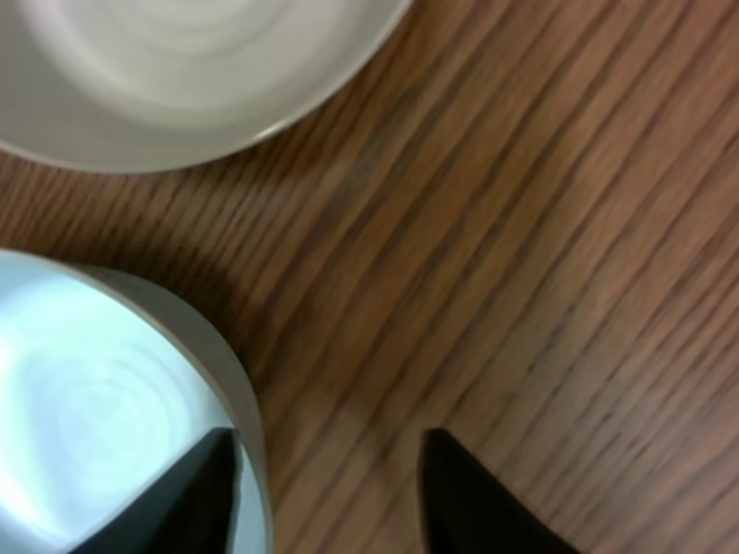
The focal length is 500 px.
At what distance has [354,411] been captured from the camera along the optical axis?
0.480 feet

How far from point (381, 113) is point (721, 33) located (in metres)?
0.085

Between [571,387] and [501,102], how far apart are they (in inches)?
3.17

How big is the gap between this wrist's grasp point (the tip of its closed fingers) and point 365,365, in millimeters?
51

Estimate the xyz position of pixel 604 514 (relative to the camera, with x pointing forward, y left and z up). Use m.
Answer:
(0.153, -0.068, -0.070)

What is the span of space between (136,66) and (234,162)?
3.7 cm

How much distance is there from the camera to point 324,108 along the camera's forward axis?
0.132 meters

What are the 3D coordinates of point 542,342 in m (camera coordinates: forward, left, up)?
(0.143, -0.047, -0.018)

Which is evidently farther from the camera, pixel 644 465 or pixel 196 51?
pixel 644 465

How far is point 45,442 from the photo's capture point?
13.9 cm

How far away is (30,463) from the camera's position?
0.459 ft

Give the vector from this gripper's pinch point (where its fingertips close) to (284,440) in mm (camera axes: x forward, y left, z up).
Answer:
(53, 16, -15)

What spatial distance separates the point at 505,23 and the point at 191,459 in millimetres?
124

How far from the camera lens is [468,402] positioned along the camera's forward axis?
0.146m

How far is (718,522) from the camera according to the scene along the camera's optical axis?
0.153m

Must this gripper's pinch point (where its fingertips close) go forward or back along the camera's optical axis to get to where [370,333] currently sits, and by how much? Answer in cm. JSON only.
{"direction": "forward", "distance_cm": 4.8}

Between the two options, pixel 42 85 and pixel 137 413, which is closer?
pixel 42 85

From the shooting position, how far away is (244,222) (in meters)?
0.136

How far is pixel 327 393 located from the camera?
14.5 cm

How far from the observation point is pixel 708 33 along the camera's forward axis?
0.428ft

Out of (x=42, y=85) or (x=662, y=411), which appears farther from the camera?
(x=662, y=411)

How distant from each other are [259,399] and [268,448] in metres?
0.016

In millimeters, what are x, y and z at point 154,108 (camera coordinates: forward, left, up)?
(130, 58, 46)

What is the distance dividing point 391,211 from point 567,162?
47mm

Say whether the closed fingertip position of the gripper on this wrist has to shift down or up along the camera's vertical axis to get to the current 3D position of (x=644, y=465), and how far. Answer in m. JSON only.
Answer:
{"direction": "down", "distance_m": 0.019}
